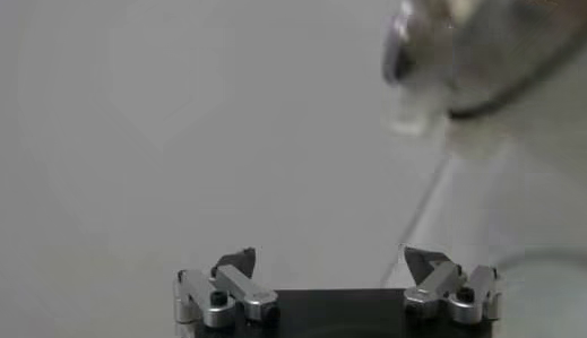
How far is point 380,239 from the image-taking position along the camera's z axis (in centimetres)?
68.2

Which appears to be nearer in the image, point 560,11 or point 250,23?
point 560,11

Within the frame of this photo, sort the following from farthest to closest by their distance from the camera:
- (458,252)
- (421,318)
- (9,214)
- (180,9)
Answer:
1. (9,214)
2. (180,9)
3. (458,252)
4. (421,318)

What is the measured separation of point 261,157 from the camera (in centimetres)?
65.1

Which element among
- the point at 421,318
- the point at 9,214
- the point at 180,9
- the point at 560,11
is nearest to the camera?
the point at 421,318

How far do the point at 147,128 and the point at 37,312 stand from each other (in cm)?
41.0

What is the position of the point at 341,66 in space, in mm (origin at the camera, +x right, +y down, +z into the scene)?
(80, -173, 622)

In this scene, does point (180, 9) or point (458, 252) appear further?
point (180, 9)

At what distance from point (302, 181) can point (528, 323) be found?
15.58 inches

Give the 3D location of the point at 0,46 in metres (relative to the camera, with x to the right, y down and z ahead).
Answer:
(-0.471, -0.196, 0.615)

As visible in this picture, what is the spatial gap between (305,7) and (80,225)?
1.785 feet

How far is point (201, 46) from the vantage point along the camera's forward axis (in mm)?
616

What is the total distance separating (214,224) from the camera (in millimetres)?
674

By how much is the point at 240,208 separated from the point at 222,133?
0.445 ft

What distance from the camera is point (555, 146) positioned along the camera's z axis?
430 millimetres

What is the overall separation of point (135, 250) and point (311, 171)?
13.77 inches

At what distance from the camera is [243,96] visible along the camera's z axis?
24.85 inches

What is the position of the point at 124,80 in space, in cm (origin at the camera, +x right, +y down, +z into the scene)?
(-27.9, -14.6, 62.7)

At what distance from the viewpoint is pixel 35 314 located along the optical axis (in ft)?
2.324

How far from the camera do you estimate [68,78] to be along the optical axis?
626 millimetres

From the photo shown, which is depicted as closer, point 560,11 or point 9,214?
point 560,11

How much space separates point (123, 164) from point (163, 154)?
71 mm

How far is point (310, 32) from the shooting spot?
611mm
